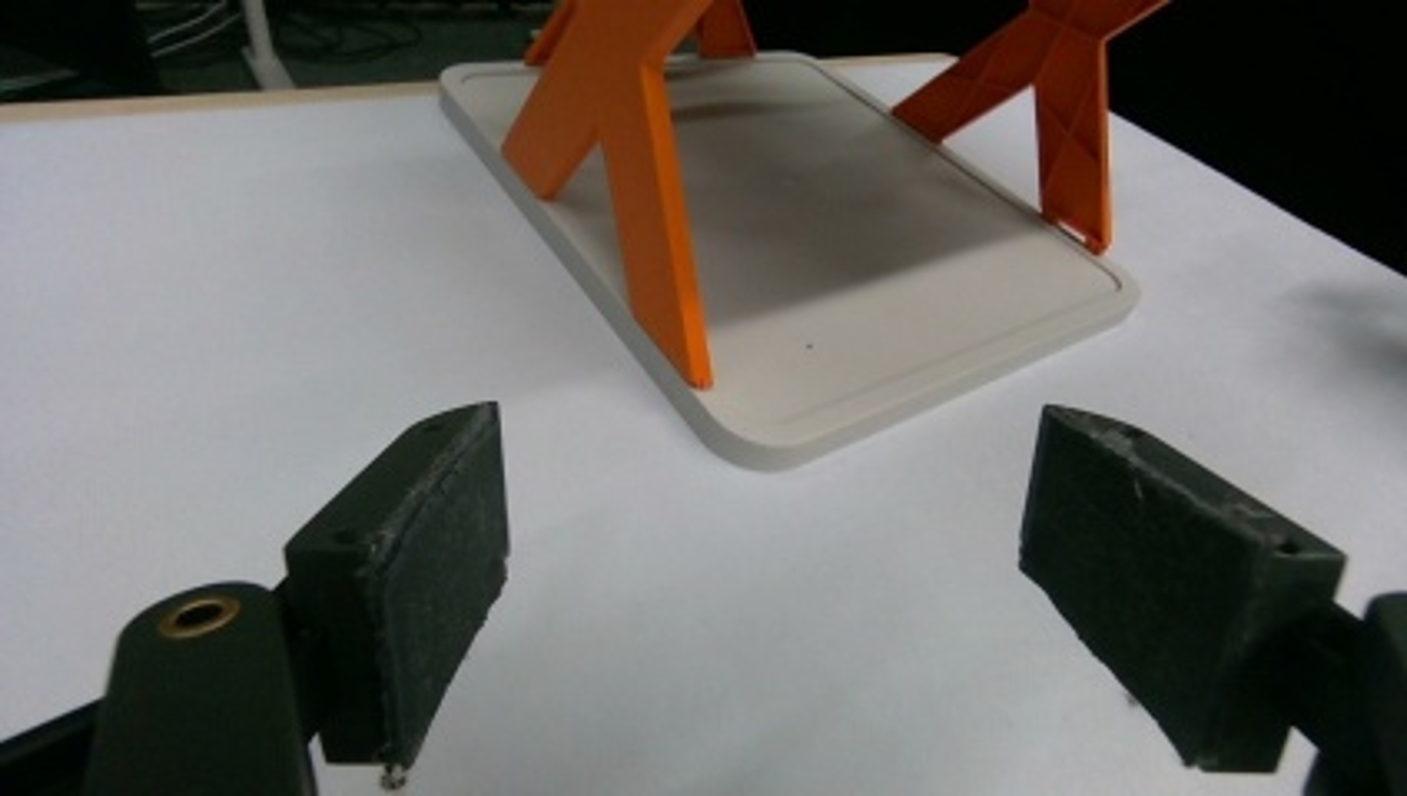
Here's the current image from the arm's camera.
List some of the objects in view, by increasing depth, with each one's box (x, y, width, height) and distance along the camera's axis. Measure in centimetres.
orange plastic stand: [504, 0, 253, 388]; 20.8 cm
gray plastic tray: [441, 53, 697, 418]; 28.9 cm
orange plastic stand: [893, 0, 275, 255]; 32.9 cm

